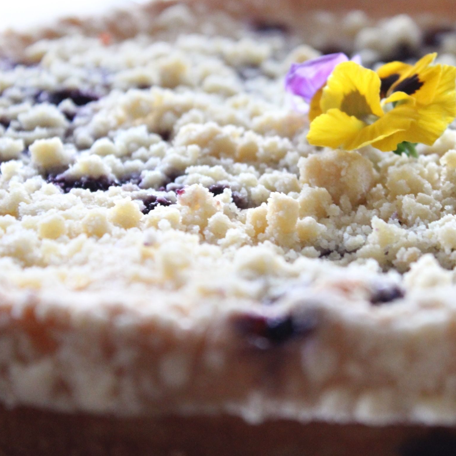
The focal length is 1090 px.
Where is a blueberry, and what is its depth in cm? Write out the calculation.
Location: (272, 328)
Opposite edges: (235, 330), (314, 326)
Size in pixels = sqrt((314 - 235)^2 + (330 - 326)^2) = 79 px
Actual size ≈ 1.4 cm
Depth = focal length * actual size / size in pixels = 1090 * 1.4 / 79 = 19.3 cm
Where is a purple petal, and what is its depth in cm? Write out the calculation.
Location: (312, 74)
Opposite edges: (287, 91), (344, 54)
Size in pixels = sqrt((344 - 287)^2 + (91 - 54)^2) = 68 px
Actual size ≈ 1.8 cm
Depth = focal length * actual size / size in pixels = 1090 * 1.8 / 68 = 28.9 cm
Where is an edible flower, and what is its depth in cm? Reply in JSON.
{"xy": [383, 106], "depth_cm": 27.3}
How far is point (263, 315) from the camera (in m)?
0.20
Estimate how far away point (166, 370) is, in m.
0.19
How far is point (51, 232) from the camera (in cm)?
23.4
